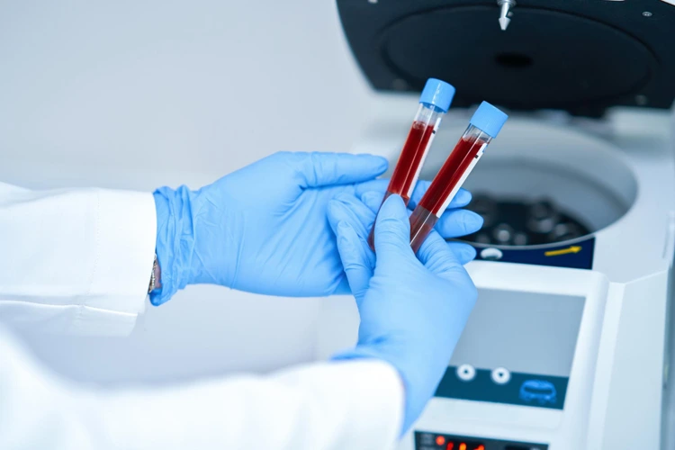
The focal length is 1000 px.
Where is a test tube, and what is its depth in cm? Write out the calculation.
Pixel: (418, 141)
Opposite edges: (373, 249), (444, 82)
Apparent span = √((444 - 373)² + (249 - 82)²) = 181 px
Real span ≈ 11.5 cm
Distance = focal length · real span / apparent span = 1000 · 11.5 / 181 = 63.5 cm
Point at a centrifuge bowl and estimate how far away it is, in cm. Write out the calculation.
Pixel: (548, 171)
Opposite edges: (433, 146), (636, 193)
Apparent span = √((636 - 433)² + (193 - 146)²) = 208 px
Real span ≈ 16.5 cm
Distance = focal length · real span / apparent span = 1000 · 16.5 / 208 = 79.3 cm
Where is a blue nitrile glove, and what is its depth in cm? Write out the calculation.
Pixel: (266, 225)
Opposite edges: (158, 252), (466, 193)
Apparent span = √((466 - 158)² + (252 - 193)²) = 314 px
Real span ≈ 21.3 cm
Distance = focal length · real span / apparent span = 1000 · 21.3 / 314 = 67.8 cm
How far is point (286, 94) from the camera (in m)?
0.83
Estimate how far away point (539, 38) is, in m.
0.67
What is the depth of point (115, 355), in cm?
75.4
